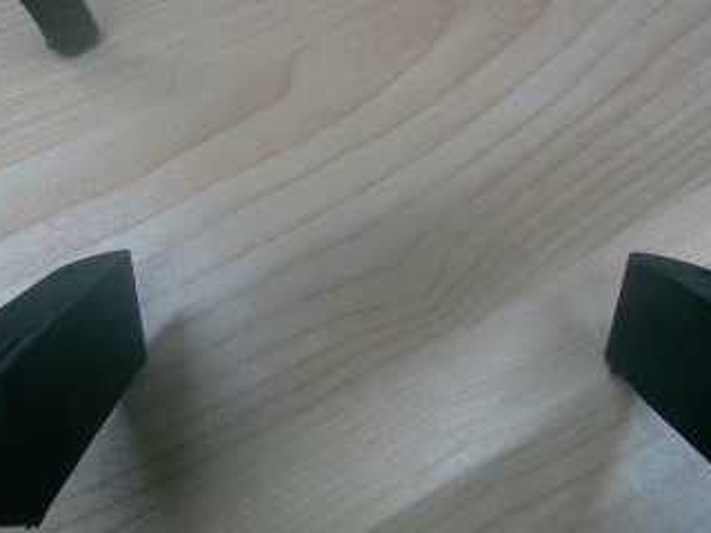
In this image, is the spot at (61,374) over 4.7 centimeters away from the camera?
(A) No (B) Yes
B
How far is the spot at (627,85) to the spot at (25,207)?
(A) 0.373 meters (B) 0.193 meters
B
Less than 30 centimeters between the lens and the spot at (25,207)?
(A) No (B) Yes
B
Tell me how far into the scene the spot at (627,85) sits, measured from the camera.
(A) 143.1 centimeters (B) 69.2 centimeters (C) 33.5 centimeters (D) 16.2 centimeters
D
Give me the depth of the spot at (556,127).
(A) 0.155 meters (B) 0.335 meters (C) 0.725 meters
A
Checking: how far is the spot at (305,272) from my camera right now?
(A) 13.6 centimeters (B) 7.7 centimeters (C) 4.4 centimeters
A
